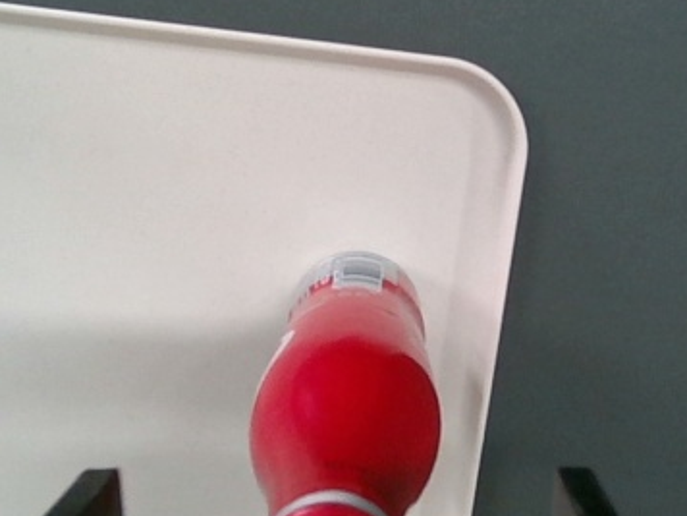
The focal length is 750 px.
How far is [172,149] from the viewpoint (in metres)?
0.289

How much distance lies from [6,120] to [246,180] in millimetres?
94

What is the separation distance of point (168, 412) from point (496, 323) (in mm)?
138

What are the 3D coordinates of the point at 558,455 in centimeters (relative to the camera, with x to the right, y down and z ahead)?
(9.1, 8.3, 31.2)

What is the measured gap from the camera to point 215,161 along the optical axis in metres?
0.289

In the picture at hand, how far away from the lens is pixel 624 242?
11.57 inches

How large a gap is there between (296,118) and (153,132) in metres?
0.055

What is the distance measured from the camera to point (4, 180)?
11.49 inches

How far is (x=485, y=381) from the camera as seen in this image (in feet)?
0.997

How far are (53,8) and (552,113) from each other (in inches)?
7.64

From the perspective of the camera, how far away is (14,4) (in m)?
0.279

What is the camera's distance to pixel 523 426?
0.310 meters

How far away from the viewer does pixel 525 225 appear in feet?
0.962

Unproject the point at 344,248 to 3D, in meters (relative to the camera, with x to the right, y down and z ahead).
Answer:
(0.001, -0.004, 0.295)

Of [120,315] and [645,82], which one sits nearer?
[645,82]

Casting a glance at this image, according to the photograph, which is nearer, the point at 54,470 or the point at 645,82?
the point at 645,82

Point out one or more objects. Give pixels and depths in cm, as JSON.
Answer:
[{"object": "bottle", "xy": [346, 430], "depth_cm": 17.4}, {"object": "tray", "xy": [41, 248], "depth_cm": 29.7}]
